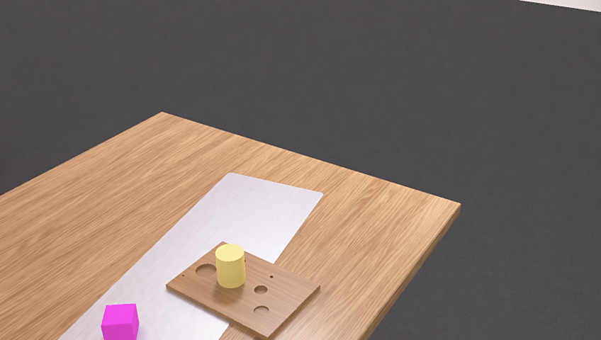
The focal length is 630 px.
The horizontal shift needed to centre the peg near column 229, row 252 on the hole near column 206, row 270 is 2 inches.
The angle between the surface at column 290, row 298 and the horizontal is 0 deg.
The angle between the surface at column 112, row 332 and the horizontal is 90 deg.
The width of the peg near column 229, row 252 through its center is 2 inches.
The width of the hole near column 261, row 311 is 1 inch.
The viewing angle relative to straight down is 59 deg.
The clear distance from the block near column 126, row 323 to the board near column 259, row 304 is 3 inches.
